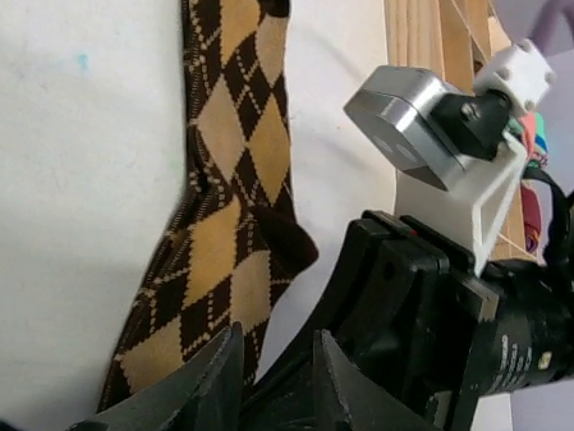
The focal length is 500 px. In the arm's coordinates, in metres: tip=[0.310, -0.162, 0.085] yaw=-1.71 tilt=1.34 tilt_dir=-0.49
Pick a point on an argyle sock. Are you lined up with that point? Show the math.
Argyle sock: pixel (232, 250)
Where the gripper would land if it went straight down: (129, 352)
Offset right in the picture: about 0.045 m
Offset up in the picture: about 0.052 m
Picture right, in the arm's axes = (cos(yaw), sin(yaw)) = (cos(-1.71), sin(-1.71)) = (-0.139, -0.990)
Picture up, in the arm's axes = (-sin(yaw), cos(yaw)) = (0.990, -0.139)
Move = offset right * picture right + offset up * picture up = 0.045 * (-0.139, -0.990) + 0.052 * (0.990, -0.139) = (0.045, -0.052) m
New position = tip + move = (0.310, -0.162) + (0.045, -0.052) = (0.355, -0.214) m
Distance to move = sqrt(0.045^2 + (-0.052)^2) = 0.069 m
Lined up (within 0.02 m)? 0.069 >= 0.02, so no
